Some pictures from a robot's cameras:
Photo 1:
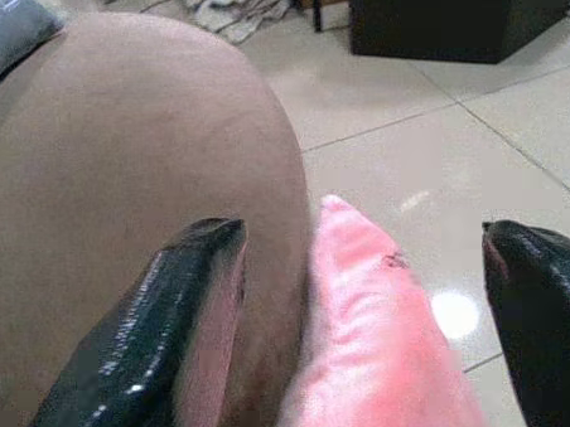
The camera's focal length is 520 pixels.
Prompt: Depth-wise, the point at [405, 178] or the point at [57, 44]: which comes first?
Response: point at [57, 44]

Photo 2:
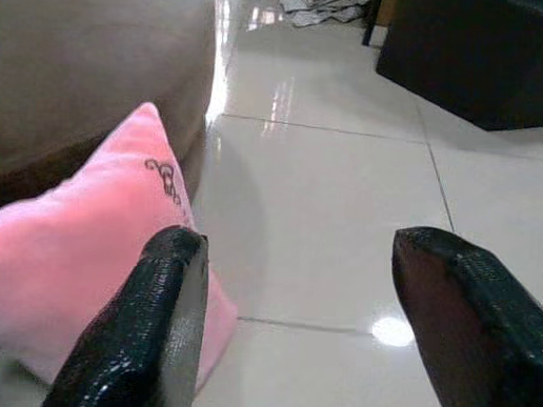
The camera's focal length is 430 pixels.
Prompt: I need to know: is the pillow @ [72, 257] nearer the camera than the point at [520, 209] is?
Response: yes

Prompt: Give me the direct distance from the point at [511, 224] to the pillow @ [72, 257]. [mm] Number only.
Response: 837

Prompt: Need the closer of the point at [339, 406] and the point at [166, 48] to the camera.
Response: point at [166, 48]

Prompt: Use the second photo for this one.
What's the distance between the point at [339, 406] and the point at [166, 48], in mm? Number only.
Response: 540

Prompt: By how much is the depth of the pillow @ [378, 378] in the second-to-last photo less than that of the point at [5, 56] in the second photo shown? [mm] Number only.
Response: 99

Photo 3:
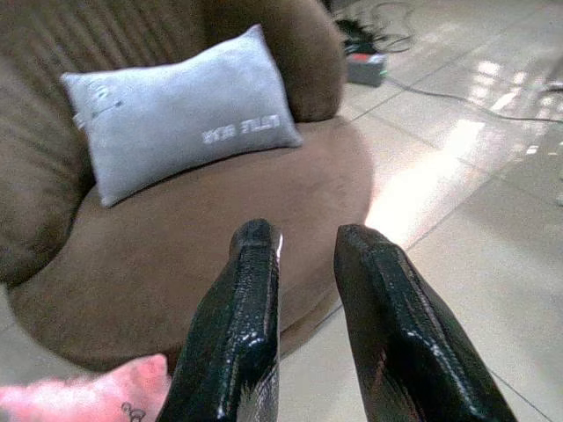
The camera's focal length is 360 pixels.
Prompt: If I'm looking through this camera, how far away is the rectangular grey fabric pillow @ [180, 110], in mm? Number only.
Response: 640

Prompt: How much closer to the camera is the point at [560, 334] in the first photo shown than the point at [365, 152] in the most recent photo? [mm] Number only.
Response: 667

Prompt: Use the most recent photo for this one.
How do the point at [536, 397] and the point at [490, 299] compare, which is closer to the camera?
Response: point at [536, 397]

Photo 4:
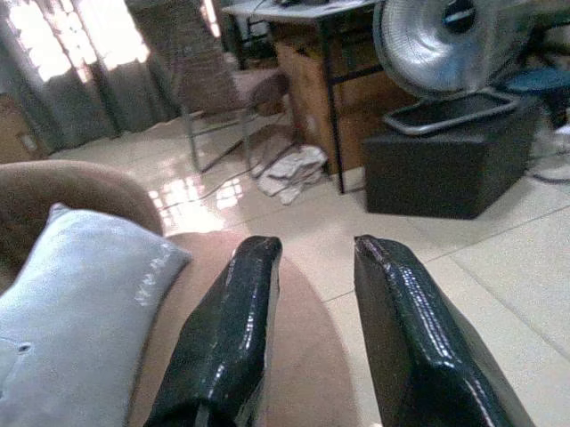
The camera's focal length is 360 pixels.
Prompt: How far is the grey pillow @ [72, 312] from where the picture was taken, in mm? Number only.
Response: 502

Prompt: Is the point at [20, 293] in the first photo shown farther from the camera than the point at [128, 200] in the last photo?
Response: no

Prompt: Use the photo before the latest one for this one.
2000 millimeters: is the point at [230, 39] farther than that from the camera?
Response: no

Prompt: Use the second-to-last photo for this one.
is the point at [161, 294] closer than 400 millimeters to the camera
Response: no

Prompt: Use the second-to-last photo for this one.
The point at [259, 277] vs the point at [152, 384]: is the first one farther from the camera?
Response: no

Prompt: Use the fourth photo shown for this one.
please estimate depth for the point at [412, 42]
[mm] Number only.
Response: 1071

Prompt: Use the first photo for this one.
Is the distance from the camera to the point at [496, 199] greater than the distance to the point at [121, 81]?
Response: yes

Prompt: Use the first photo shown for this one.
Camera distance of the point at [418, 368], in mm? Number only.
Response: 359

